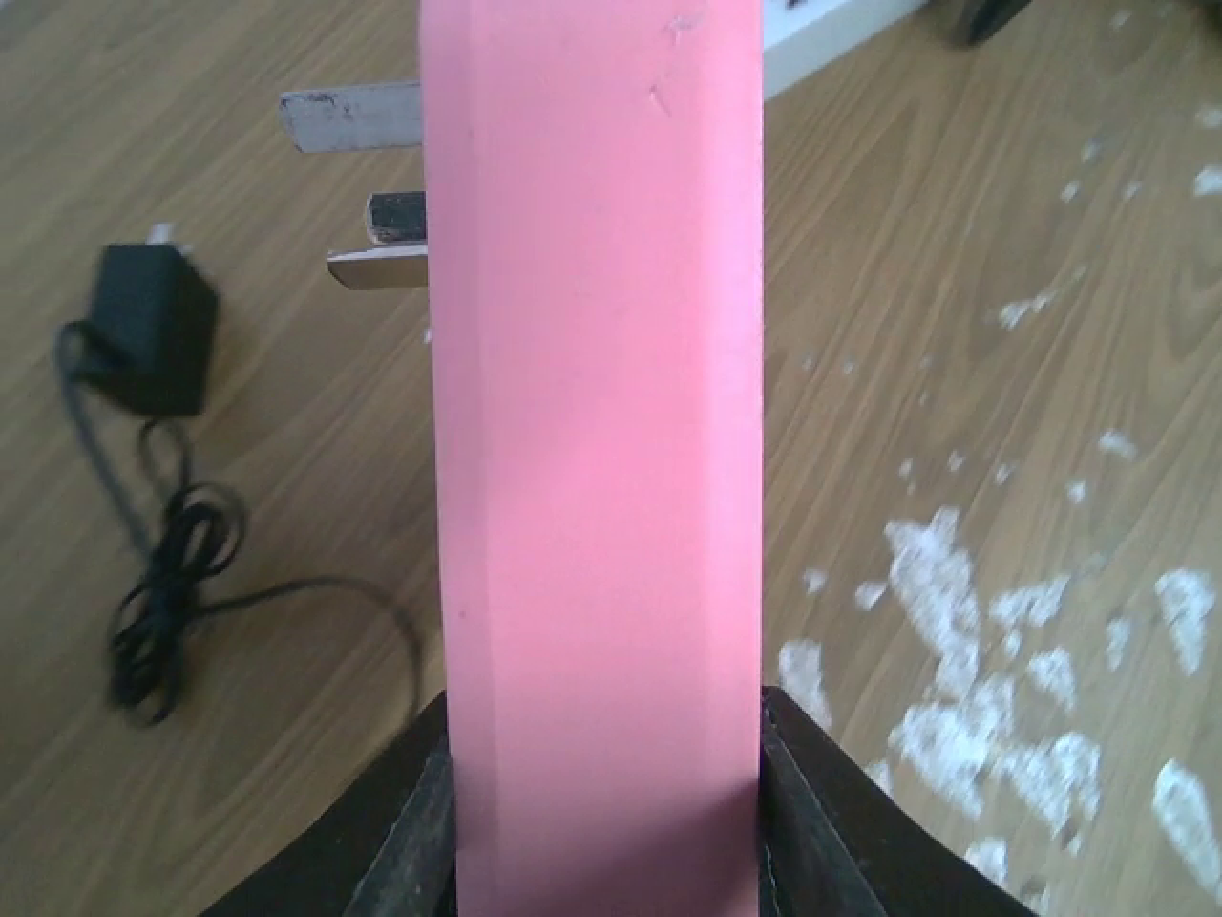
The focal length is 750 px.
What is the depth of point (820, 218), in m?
0.29
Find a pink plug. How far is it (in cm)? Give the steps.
Location: (596, 442)
Edge pixels: (436, 458), (760, 458)
Size in pixels = 760 - 436 = 324 px
Actual size ≈ 3.0 cm
Distance from the camera = focal length * actual size / size in pixels = 750 * 3.0 / 324 = 6.9 cm
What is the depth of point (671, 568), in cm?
6.8
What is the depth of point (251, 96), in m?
0.31
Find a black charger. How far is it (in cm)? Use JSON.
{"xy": [146, 329], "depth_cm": 23.5}
